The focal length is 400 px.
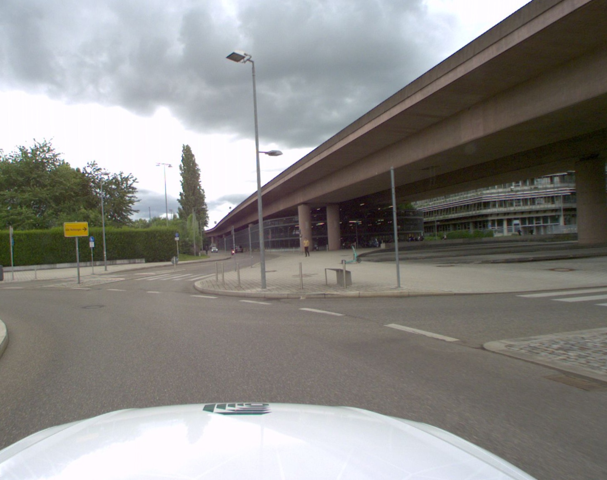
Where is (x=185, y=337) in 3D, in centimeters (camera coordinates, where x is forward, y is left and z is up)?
(711, 220, -177)

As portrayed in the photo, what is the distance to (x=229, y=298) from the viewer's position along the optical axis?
1316cm

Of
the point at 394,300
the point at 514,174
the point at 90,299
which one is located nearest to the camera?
the point at 394,300

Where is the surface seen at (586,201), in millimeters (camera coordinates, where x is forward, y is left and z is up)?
(40285, -23787, 3181)

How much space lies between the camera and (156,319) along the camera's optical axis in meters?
9.25

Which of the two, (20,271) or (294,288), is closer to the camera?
(294,288)

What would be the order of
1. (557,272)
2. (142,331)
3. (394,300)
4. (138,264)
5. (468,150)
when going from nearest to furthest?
(142,331)
(394,300)
(557,272)
(468,150)
(138,264)

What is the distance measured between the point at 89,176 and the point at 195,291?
120ft

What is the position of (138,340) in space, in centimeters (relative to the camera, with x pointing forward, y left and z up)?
(685, 301, -180)

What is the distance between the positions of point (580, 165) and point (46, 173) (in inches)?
2062

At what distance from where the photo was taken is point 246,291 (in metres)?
14.0

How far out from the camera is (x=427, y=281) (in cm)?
1468

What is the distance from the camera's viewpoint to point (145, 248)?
4268 centimetres

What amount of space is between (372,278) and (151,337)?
34.1ft

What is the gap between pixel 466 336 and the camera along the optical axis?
7.03m

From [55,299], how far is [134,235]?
1147 inches

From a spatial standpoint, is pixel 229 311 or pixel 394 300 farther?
pixel 394 300

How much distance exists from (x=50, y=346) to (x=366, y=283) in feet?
34.7

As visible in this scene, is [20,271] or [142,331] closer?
[142,331]

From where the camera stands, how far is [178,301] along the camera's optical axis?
42.7ft

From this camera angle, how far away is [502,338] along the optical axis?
6.72 metres

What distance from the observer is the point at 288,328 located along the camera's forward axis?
7820 mm

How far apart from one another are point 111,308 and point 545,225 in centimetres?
9115
